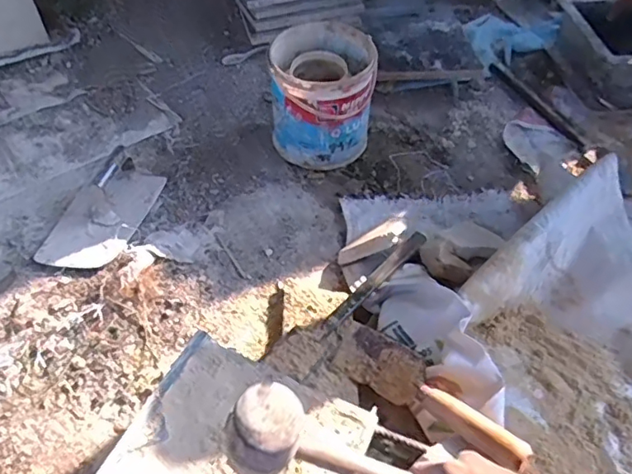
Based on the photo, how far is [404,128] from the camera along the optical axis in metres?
1.097

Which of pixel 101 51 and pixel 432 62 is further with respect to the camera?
pixel 101 51

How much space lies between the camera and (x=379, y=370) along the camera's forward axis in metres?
0.716

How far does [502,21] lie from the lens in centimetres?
128.2

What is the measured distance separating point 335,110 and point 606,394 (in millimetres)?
571

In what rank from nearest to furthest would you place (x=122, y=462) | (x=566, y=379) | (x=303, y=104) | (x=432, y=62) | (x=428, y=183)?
(x=122, y=462) → (x=566, y=379) → (x=303, y=104) → (x=428, y=183) → (x=432, y=62)

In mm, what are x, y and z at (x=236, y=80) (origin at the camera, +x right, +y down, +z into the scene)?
(-168, -329, 1167)

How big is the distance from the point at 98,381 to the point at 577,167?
0.876 m

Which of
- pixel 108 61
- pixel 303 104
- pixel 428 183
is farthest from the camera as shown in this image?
pixel 108 61

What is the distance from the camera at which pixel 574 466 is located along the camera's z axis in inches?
26.62

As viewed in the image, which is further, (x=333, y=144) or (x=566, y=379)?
(x=333, y=144)

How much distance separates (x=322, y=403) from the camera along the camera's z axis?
0.588 meters

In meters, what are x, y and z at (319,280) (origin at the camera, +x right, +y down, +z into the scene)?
(0.006, 0.066, 0.845)

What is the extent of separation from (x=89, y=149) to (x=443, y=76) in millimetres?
702

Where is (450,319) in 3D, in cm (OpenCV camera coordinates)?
(17.1, 10.4, 70.4)

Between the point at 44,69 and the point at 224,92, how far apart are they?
1.435ft

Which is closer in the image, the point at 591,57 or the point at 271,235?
the point at 271,235

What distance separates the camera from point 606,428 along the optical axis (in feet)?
2.335

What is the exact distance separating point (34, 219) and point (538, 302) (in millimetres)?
821

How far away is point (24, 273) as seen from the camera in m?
0.860

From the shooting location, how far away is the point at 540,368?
0.763 metres

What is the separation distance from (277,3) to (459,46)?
1.316ft

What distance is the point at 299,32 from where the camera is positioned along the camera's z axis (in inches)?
36.81
